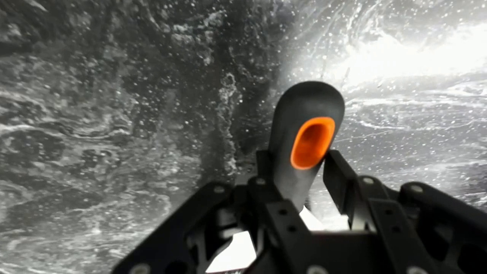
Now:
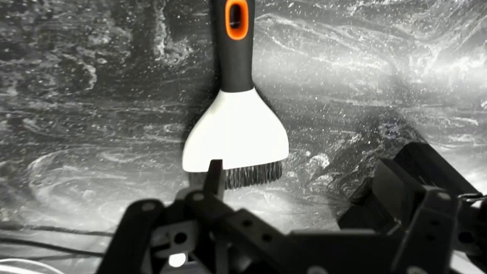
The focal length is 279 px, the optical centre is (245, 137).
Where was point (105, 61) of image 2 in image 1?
[177, 188]
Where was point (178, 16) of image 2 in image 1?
[246, 130]
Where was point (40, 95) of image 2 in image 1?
[121, 229]
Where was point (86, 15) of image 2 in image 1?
[152, 154]
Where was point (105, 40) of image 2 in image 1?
[174, 170]
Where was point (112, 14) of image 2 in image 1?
[177, 146]
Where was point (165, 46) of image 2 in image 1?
[236, 160]
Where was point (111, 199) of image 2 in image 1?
out of view
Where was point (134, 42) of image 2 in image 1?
[203, 165]
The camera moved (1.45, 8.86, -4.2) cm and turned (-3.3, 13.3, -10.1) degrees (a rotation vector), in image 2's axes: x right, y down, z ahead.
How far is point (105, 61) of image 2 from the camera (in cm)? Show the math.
Match in image 1: (177, 188)
Lens distortion: small
Without the rotation = (177, 188) rotated by (3.3, -13.3, 10.1) degrees = (97, 156)
Parallax in y = 156 − 61 = 95 px
Pixels from centre = 156 − 137 = 19 px
Depth = (focal length × move down − pixels from centre × move ahead) ÷ parallax = (279 × 8.86 − 19 × (-4.2)) ÷ 95 = (2471.94 − (-79.8)) ÷ 95 = 2551.74 ÷ 95 = 26.9 cm
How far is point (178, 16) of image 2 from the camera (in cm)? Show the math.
Match in image 1: (246, 130)
Lens distortion: small
Without the rotation = (246, 130) rotated by (3.3, -13.3, 10.1) degrees = (183, 108)
Parallax in y = 108 − 16 = 92 px
Pixels from centre = 108 − 137 = -29 px
Depth = (focal length × move down − pixels from centre × move ahead) ÷ parallax = (279 × 8.86 − (-29) × (-4.2)) ÷ 92 = (2471.94 − 121.8) ÷ 92 = 2350.14 ÷ 92 = 25.5 cm
